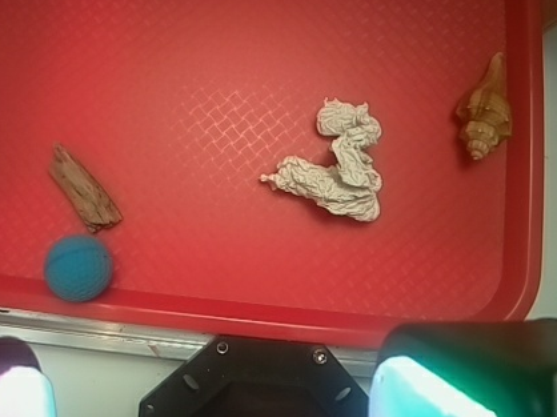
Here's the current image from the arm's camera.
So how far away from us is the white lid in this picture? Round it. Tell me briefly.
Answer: The camera can't see the white lid from here.
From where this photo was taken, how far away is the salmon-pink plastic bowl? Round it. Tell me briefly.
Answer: This photo doesn't show any salmon-pink plastic bowl.
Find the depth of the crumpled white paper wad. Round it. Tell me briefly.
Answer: Roughly 0.29 metres from the viewpoint.
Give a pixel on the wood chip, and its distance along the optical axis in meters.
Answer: (87, 189), 0.26 metres
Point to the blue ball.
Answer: (79, 265)
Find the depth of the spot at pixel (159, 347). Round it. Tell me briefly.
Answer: 0.27 metres or so.
